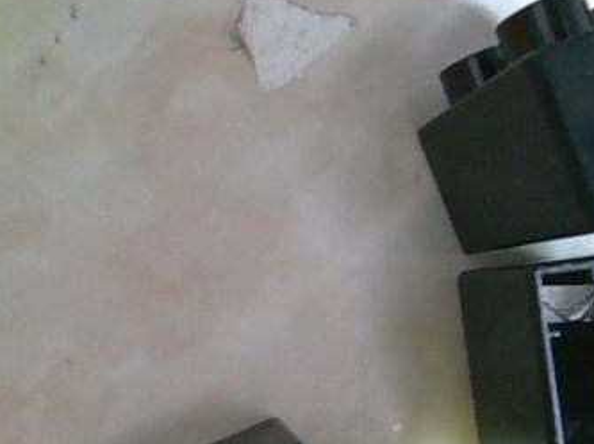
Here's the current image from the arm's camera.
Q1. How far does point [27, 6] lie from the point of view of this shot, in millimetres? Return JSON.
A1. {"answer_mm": 95}

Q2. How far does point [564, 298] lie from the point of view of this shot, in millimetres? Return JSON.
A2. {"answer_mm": 90}

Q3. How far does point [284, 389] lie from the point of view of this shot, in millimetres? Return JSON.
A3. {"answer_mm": 96}

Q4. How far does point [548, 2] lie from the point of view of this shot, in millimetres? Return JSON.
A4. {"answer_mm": 82}

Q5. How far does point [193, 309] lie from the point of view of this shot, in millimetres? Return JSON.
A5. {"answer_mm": 94}

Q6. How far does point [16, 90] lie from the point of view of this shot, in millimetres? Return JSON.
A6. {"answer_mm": 93}

